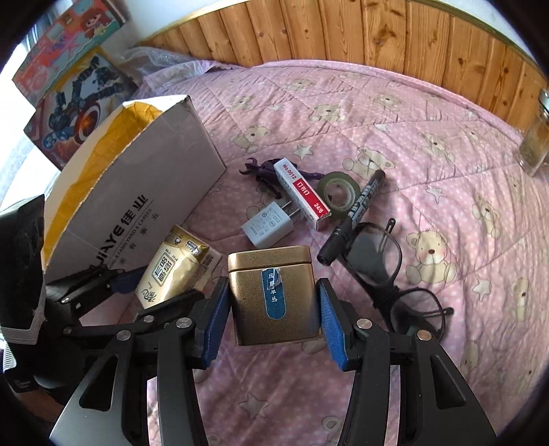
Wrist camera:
Q: Which way should the camera pan to bring the cardboard box seen at 141,172 to the centre of the view, left or right?
A: left
Q: Turned upside down by a half turn, would the image show the cardboard box seen at 141,172 in its right half?
A: yes
